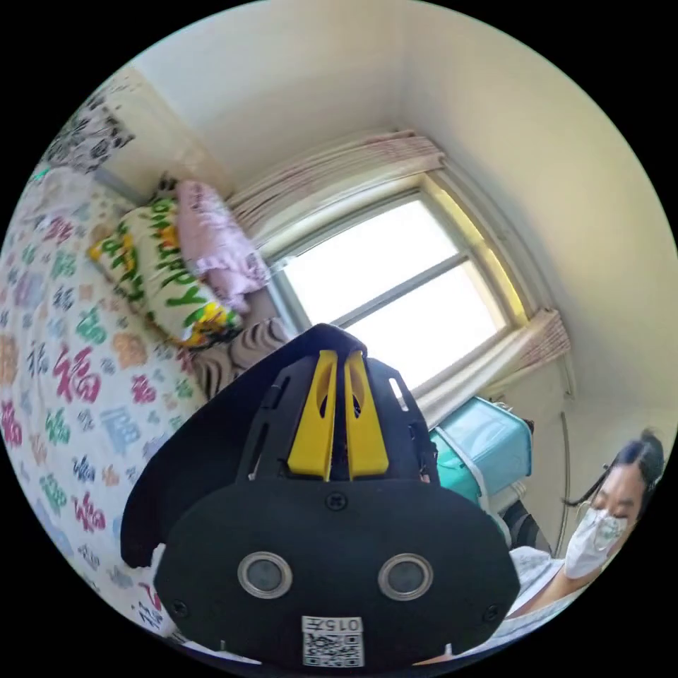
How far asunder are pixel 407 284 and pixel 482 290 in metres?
0.629

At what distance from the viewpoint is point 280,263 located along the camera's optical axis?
1230 millimetres

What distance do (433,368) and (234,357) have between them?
4.242 ft

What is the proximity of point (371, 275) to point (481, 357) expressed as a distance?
3.250ft

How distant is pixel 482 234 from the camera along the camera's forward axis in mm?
1142

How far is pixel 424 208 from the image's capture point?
140.8cm

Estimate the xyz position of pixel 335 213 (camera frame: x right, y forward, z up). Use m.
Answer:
(-0.044, 1.347, 1.022)

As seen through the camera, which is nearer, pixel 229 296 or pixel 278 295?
pixel 229 296

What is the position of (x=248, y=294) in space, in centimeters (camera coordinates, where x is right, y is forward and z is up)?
(-56.2, 111.8, 30.8)

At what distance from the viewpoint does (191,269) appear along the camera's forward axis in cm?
71.9

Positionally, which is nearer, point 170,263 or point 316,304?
point 170,263

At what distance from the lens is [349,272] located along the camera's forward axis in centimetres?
144.9

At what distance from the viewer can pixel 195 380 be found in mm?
830

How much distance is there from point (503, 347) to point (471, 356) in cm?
24.7

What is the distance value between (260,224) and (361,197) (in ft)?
2.587

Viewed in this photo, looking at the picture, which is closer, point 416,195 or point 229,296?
point 229,296

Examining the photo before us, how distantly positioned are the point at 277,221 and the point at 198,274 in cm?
74.7

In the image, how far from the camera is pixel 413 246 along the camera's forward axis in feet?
4.611

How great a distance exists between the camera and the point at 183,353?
83.4cm

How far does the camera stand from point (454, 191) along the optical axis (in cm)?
112.9

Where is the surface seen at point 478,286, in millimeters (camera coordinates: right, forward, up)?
(1095, 1314, 466)
